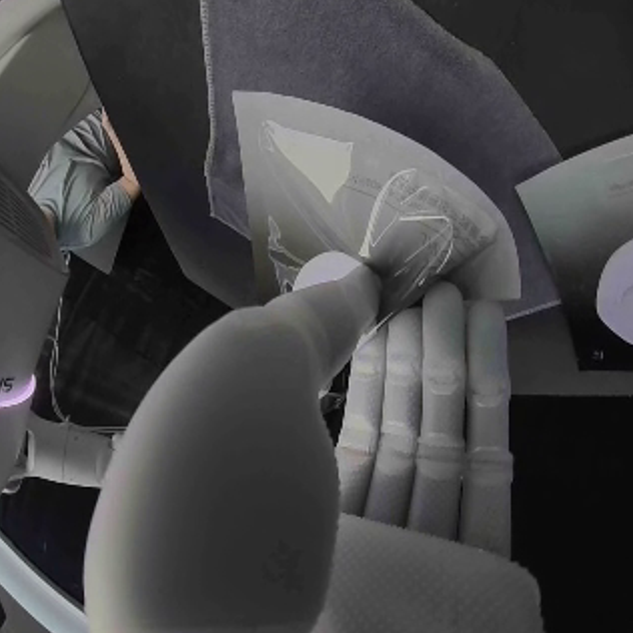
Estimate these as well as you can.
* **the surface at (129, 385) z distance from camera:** 1263 mm
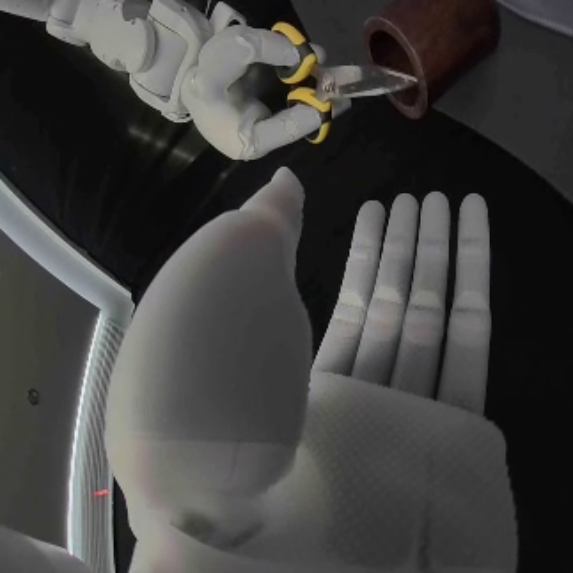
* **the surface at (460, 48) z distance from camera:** 116 mm
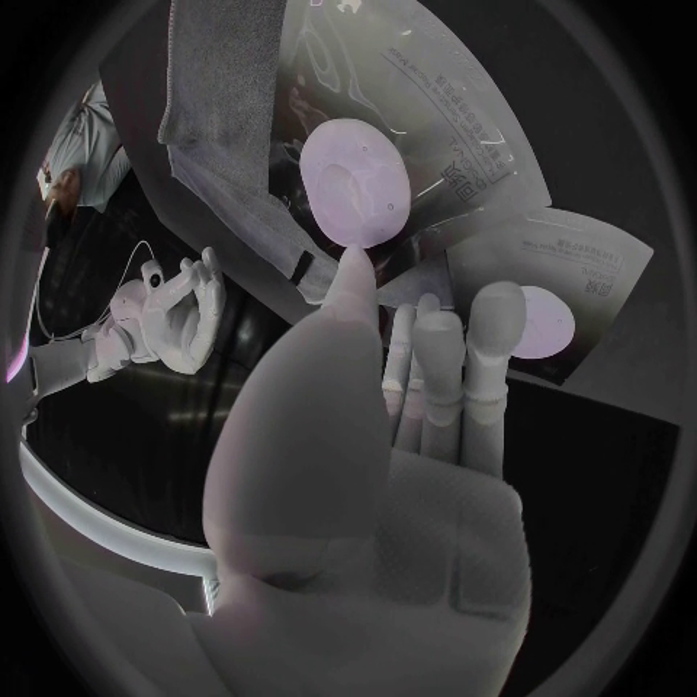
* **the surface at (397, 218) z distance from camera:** 118 mm
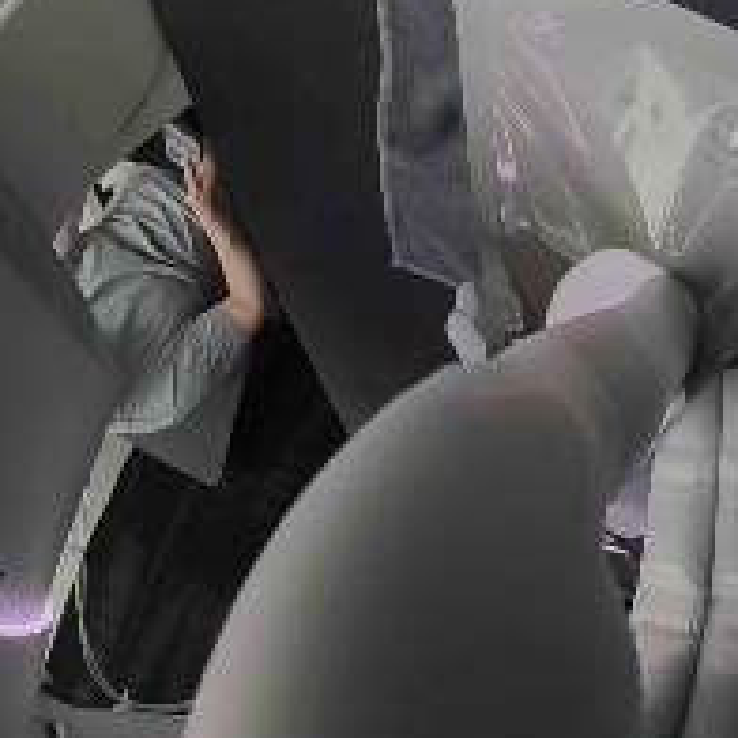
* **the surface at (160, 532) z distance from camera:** 1663 mm
